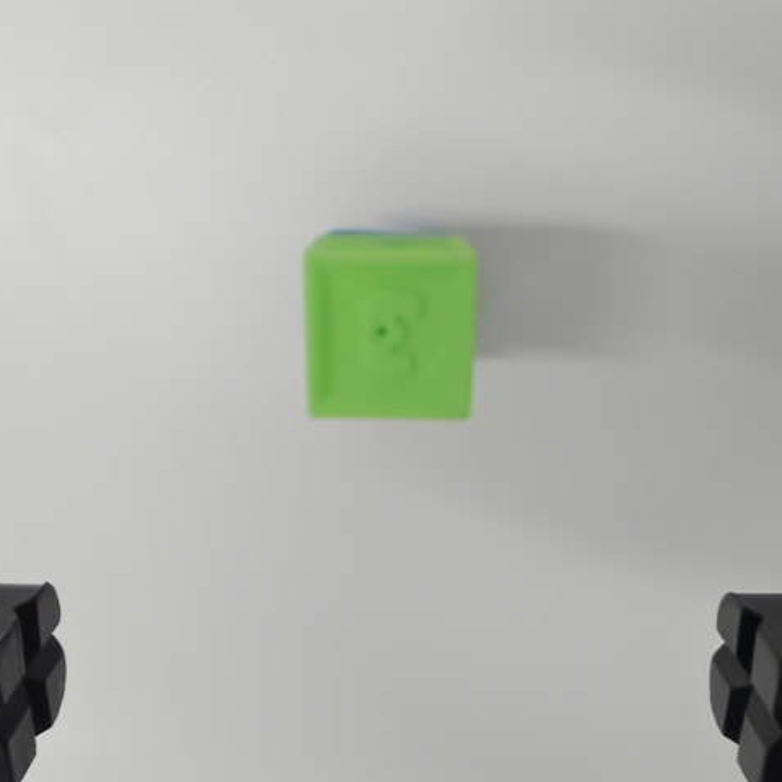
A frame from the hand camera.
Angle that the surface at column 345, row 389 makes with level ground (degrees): 7°
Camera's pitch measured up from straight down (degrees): 16°
